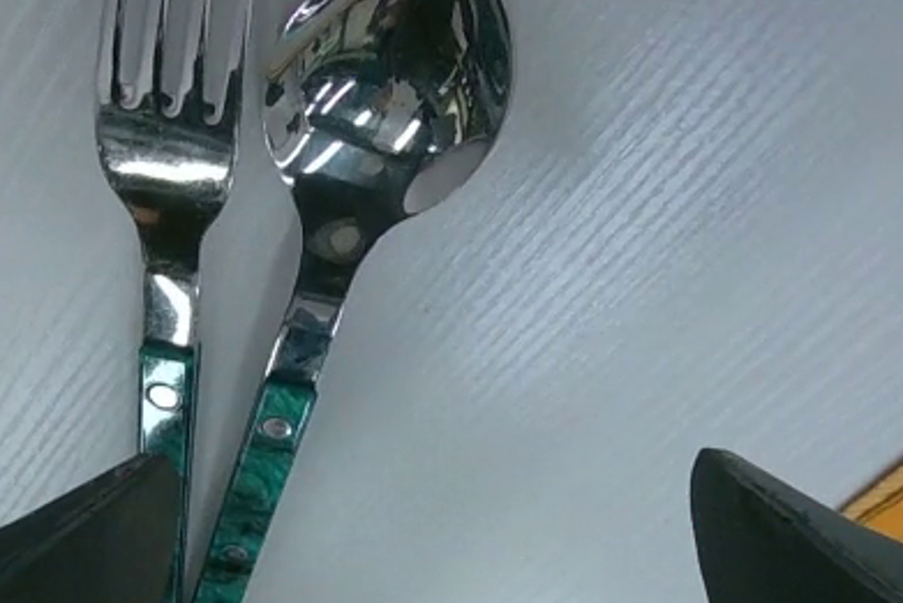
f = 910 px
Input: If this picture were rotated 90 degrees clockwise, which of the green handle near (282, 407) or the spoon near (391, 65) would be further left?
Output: The green handle.
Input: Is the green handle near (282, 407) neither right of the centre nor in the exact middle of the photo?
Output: Yes.
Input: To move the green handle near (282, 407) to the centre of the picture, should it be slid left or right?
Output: Right.
